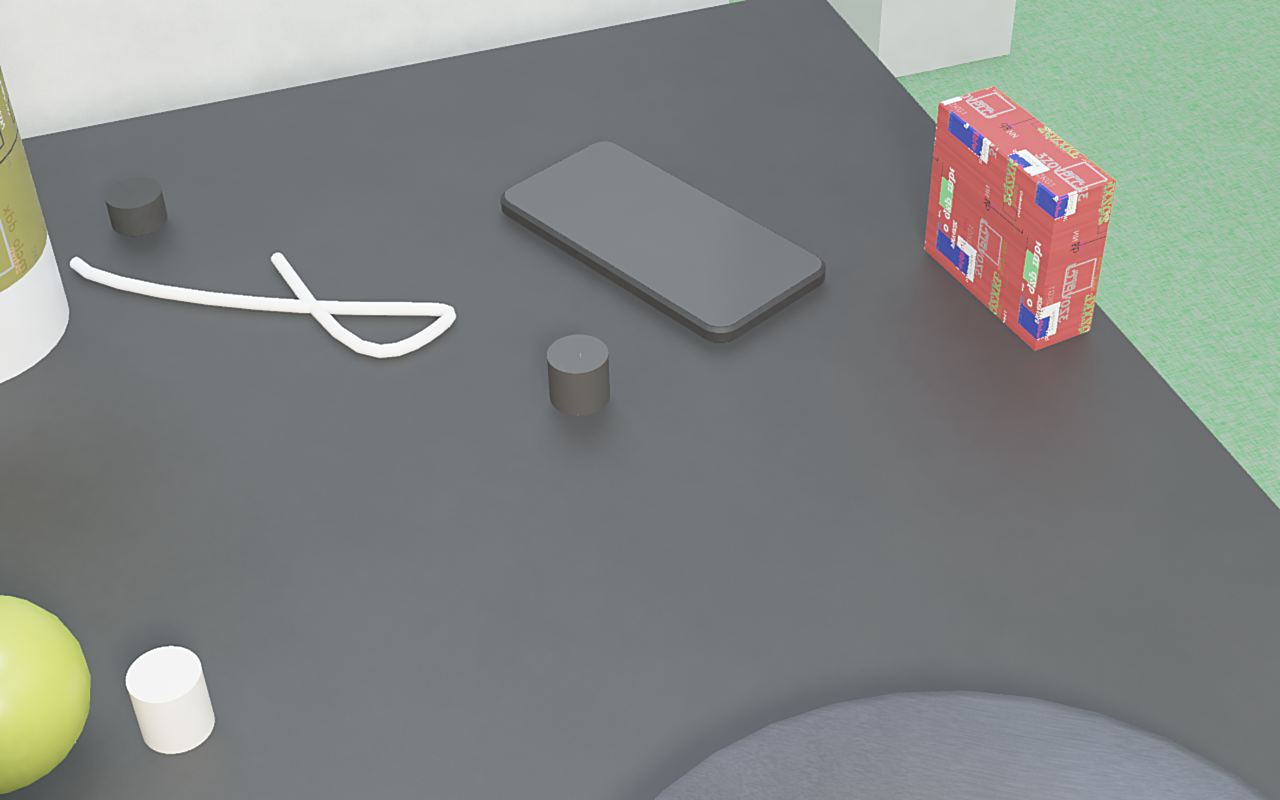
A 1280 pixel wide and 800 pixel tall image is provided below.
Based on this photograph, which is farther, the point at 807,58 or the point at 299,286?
the point at 807,58

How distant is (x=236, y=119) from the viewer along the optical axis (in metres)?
0.89

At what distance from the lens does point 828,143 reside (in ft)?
2.84

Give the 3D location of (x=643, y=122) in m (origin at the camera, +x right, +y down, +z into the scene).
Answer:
(0.002, -0.134, 0.883)

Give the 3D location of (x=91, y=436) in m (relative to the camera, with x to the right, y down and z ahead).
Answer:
(-0.215, 0.014, 0.717)

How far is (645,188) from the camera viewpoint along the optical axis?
82.5 cm

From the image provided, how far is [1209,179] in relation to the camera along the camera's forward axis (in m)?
2.39

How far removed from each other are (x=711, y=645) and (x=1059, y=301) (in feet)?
0.71

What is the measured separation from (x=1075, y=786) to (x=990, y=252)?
26.0 centimetres

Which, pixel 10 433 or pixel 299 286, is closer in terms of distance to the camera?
pixel 10 433

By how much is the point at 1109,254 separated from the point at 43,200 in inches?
65.69

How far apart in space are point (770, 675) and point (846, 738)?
5.2 cm

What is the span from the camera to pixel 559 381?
2.336 ft

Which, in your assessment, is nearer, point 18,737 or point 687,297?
point 18,737

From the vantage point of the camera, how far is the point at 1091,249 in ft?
2.37

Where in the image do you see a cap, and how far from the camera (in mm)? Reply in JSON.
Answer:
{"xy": [170, 699], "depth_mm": 582}

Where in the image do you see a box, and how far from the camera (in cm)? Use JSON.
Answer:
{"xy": [1017, 216], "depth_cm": 72.4}

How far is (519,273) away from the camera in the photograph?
79.2cm

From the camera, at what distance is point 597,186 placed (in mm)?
827
